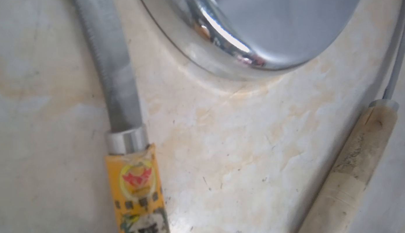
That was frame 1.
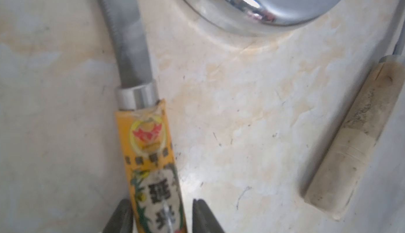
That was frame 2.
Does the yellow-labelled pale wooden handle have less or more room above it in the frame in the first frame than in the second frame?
more
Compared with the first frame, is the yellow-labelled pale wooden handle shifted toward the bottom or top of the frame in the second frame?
top
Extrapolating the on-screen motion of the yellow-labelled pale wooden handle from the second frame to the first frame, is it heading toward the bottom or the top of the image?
the bottom
